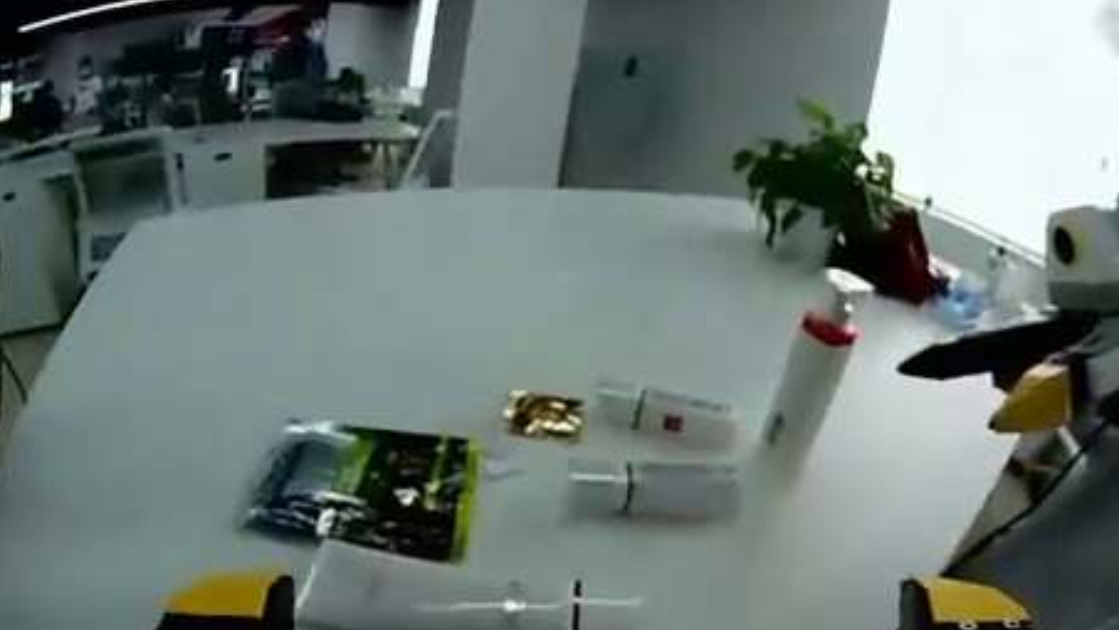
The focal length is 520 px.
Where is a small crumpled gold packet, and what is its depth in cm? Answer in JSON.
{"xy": [542, 416], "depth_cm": 43.8}
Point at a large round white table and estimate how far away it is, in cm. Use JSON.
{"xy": [416, 290], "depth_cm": 62.8}
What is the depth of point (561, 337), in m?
0.573
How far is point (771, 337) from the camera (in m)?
0.670
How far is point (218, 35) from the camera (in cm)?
315.6
